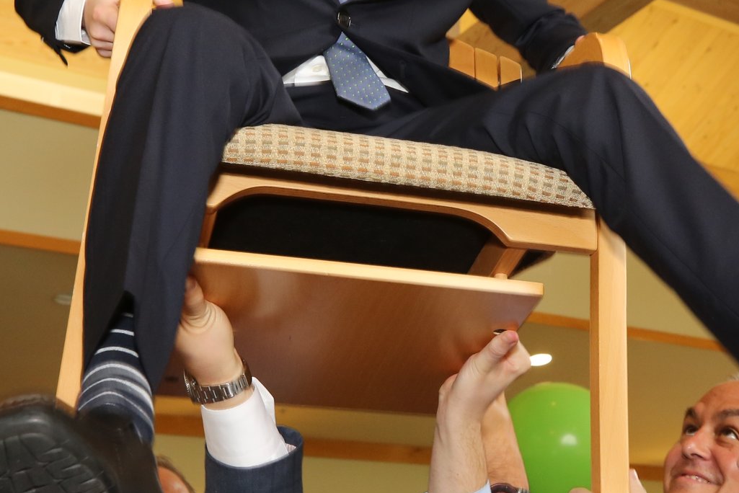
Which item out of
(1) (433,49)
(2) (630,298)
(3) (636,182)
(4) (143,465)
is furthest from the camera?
(2) (630,298)

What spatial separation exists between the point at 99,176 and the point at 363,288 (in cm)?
28

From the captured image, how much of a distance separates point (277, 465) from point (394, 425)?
7.00 m

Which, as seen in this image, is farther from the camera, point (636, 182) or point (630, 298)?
point (630, 298)

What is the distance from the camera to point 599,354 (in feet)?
4.95

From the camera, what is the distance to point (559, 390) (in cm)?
353

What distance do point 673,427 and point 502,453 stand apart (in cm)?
701

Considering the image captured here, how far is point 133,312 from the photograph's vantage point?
4.34 ft

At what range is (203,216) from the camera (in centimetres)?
137

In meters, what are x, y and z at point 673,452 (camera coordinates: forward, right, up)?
(1.90, 0.42, -0.29)

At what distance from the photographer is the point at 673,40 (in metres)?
7.10

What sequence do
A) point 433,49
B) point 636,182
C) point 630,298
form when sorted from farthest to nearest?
point 630,298 → point 433,49 → point 636,182

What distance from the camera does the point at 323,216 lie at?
157cm

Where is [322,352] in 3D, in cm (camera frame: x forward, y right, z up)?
(170, -5, -13)

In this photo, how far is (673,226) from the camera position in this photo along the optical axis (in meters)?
1.38

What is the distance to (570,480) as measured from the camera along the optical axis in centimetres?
337

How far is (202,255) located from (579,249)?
1.40 feet

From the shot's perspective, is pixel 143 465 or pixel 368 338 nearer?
pixel 143 465

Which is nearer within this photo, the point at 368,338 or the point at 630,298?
the point at 368,338

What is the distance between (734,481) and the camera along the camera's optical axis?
1835 millimetres

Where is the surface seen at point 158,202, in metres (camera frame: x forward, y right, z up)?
(1.32, -0.19, 0.04)

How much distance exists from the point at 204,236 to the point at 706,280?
1.73 feet

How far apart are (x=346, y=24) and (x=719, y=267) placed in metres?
0.54
